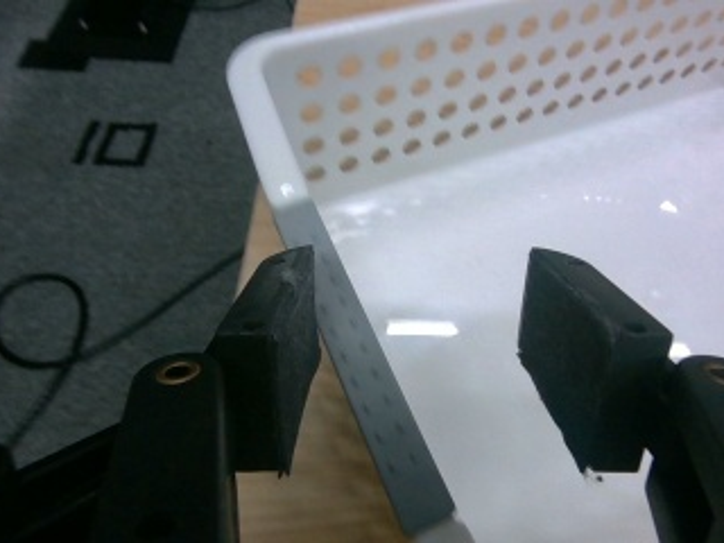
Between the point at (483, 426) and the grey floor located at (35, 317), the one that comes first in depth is the point at (483, 426).
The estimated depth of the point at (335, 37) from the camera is 16.9 centimeters.
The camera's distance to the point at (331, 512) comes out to 16.9 centimeters.
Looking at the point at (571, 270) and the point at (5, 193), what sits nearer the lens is the point at (571, 270).
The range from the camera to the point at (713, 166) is 24.4 centimeters.
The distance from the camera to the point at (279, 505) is 17.0 centimeters.
